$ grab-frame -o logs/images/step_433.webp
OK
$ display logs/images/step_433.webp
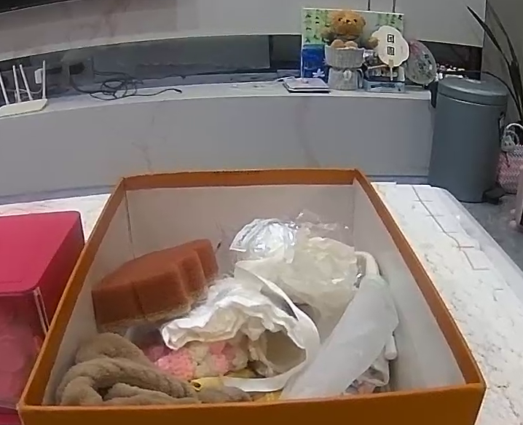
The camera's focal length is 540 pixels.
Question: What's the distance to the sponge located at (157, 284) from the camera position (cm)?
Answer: 33.2 cm

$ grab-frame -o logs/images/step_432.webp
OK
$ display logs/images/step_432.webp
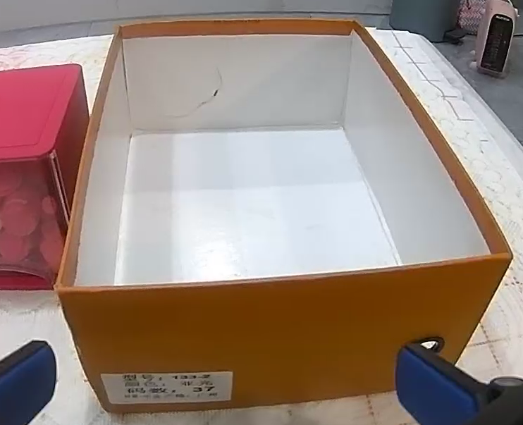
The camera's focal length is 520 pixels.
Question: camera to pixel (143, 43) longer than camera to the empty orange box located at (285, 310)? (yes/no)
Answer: yes

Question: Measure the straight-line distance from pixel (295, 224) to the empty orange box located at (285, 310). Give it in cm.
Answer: 17.9 cm

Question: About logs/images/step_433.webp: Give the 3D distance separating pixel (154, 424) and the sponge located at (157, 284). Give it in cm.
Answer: 13.6 cm

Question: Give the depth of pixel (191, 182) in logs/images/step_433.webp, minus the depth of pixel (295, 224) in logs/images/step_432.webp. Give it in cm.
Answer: 7.4 cm

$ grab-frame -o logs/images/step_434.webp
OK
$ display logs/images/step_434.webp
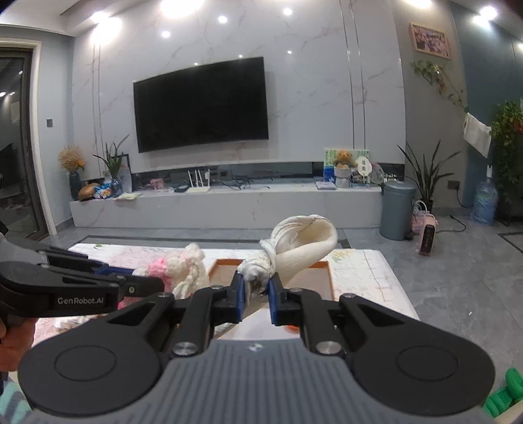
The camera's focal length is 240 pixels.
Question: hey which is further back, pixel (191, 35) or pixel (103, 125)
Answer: pixel (103, 125)

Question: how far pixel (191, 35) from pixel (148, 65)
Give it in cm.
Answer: 46.6 cm

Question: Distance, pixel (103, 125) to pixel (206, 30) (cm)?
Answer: 136.3 cm

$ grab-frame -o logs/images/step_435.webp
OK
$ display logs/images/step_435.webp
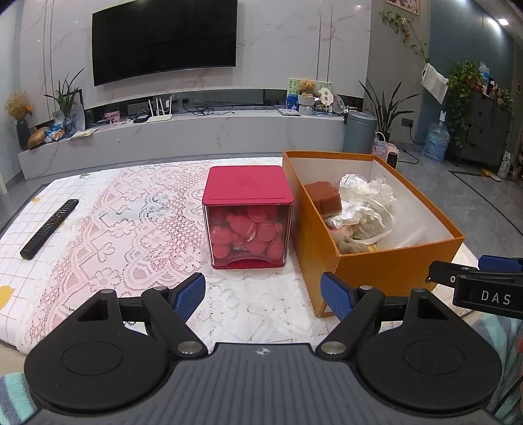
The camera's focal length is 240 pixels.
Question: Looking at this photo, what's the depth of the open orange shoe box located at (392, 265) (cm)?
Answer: 24.0 cm

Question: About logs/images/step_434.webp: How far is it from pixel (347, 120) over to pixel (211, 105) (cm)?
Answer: 107.6 cm

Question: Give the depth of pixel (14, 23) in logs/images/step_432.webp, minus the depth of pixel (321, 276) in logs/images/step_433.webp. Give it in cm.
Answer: 128.9 cm

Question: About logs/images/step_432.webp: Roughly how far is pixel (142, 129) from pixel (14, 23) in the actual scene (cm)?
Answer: 151.6 cm

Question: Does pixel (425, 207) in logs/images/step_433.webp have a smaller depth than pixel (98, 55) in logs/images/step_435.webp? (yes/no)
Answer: yes

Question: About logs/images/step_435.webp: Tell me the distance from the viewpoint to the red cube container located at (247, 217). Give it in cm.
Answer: 31.2 cm

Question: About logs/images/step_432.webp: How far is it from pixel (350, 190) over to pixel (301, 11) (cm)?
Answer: 154.6 cm

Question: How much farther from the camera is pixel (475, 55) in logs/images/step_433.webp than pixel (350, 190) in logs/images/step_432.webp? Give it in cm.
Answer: 161.6 cm

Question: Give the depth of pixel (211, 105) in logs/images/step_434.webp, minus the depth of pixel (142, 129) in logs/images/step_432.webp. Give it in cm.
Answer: 126.5 cm

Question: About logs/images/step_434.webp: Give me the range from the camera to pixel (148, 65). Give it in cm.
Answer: 172.1 cm

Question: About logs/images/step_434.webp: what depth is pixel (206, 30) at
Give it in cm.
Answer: 157.1 cm

